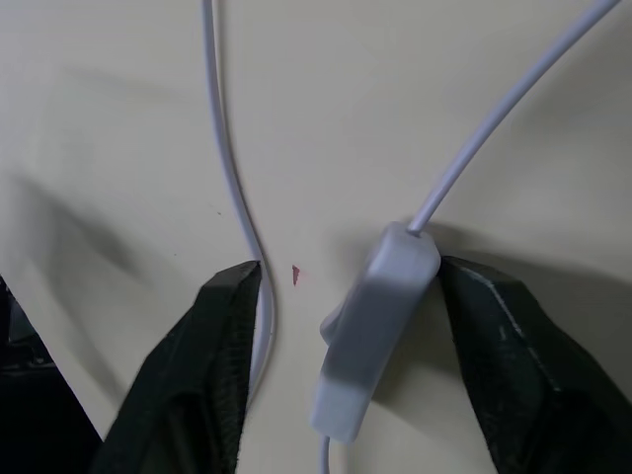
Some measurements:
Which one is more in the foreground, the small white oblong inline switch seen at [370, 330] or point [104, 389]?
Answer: That would be the small white oblong inline switch seen at [370, 330].
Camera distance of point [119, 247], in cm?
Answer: Close to 22.0cm.
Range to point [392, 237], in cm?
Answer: About 8.9cm.
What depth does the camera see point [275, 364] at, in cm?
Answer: Looks like 15.0cm.
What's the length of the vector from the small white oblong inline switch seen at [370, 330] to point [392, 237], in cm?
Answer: 2.3cm
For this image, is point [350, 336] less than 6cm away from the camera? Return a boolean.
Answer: false
